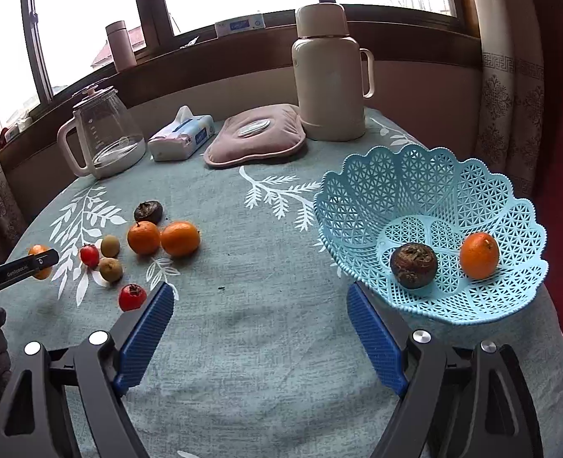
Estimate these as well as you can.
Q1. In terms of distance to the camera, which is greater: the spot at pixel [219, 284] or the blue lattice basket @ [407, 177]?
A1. The more distant is the blue lattice basket @ [407, 177].

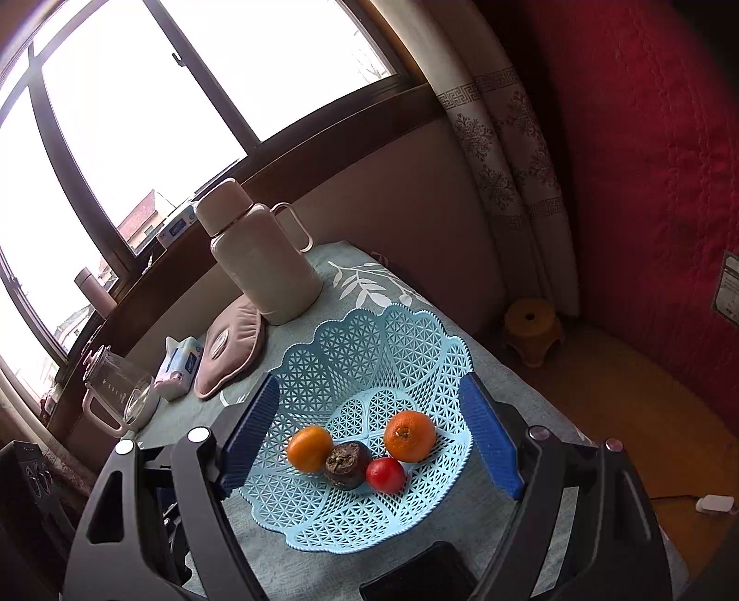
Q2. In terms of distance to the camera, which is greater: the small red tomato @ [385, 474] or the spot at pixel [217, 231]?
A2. The more distant is the spot at pixel [217, 231].

